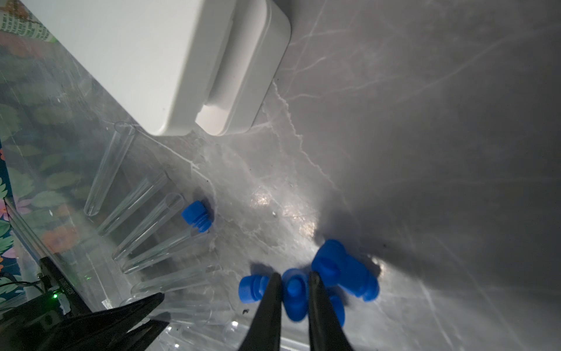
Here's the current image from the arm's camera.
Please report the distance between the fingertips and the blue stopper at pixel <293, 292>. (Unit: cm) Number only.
1.3

